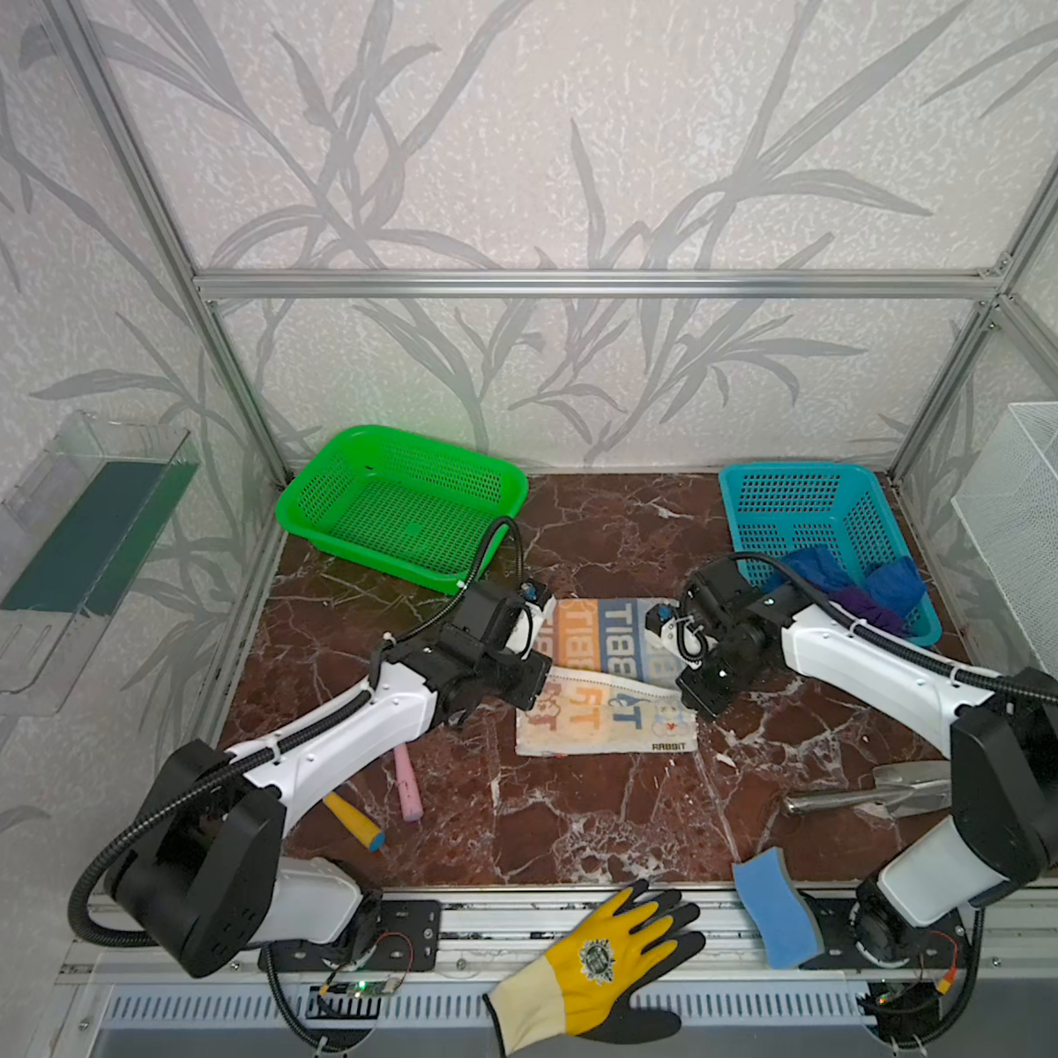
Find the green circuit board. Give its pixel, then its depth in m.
(346, 989), 0.717 m
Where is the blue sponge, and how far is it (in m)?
(793, 932), 0.724 m
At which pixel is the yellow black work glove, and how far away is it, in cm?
(587, 987), 70.1 cm
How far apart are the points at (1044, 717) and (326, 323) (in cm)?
103.1
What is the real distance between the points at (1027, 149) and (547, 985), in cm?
118.1
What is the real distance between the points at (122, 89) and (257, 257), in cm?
22.9
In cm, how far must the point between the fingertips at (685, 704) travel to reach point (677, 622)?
14.0
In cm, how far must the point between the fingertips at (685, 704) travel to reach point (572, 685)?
15.4
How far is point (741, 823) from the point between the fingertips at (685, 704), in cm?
16.2
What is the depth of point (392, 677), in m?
0.589
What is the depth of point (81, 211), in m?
0.770
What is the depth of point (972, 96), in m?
0.804
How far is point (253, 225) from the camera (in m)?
0.920
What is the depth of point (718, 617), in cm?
71.2
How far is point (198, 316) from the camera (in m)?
0.979
